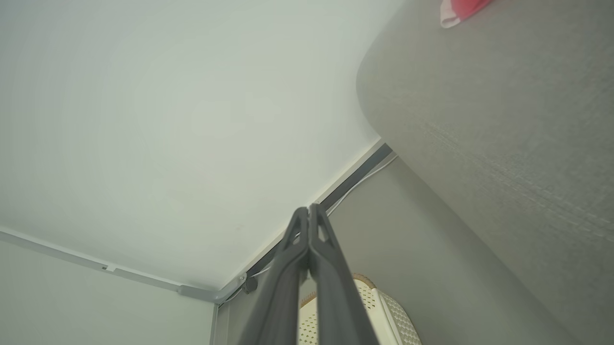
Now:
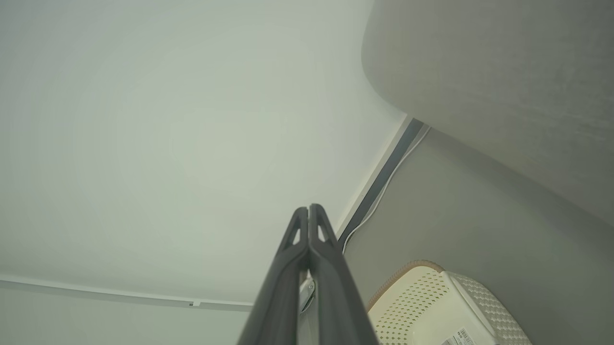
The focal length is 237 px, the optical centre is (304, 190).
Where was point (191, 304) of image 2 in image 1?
[104, 267]
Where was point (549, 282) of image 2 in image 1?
[457, 318]
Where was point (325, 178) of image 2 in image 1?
[288, 175]
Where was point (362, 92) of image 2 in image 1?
[347, 105]
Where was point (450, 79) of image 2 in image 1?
[435, 117]
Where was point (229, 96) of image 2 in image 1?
[215, 60]
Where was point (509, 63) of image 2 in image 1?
[490, 119]
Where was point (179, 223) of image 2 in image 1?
[117, 176]
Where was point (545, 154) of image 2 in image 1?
[495, 204]
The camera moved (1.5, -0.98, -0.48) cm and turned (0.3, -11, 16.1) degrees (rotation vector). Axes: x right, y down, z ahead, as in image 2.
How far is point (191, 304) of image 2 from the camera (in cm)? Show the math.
In image 1: (104, 267)
Lens distortion: small
With the camera's turn undone = (104, 267) rotated by (-0.3, 11, -16.1) degrees = (196, 300)
Disparity in x = 196 − 191 = 5 px, too small to triangulate
Estimated depth ≈ 92.1 cm
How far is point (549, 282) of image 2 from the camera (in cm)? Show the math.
In image 1: (457, 318)
Lens distortion: too large to triangulate
Estimated depth ≈ 35.5 cm
